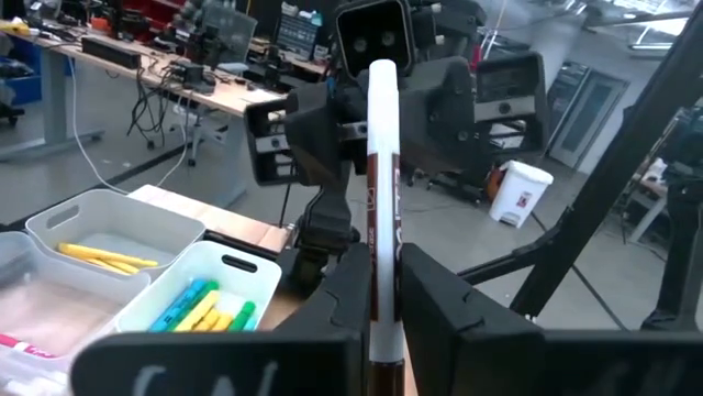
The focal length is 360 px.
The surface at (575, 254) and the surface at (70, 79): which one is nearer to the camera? surface at (575, 254)
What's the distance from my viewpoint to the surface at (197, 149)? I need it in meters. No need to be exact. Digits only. 2.9
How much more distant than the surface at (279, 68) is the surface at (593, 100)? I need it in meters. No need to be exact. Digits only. 2.4
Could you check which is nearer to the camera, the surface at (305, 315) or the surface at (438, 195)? surface at (305, 315)
